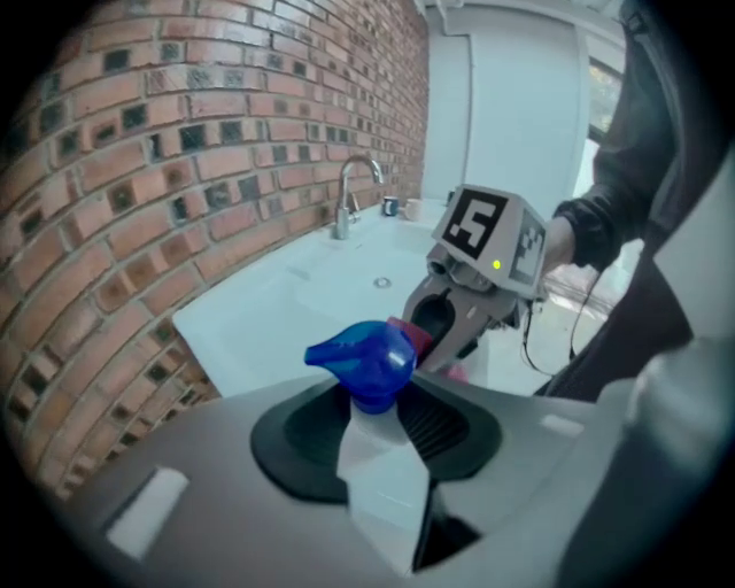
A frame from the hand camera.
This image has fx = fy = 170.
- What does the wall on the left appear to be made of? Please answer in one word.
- Brick
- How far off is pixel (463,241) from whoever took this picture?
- Around 0.13m
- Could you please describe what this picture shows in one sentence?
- A gripper holds a shiny blue object with a spout near a white sink beside a brick wall, while a person in dark clothing holds another gripper with black-and-white markers.
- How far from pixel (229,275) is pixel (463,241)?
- Around 0.44m
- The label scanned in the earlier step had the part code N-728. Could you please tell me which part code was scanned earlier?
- The part code scanned earlier was N-728.
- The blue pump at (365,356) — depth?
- Around 0.07m
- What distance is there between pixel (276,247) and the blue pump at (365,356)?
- Around 0.45m
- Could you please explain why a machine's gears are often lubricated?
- Lubrication reduces friction and wear between the gear teeth and helps carry heat away.
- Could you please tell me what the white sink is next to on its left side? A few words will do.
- The patterned wall
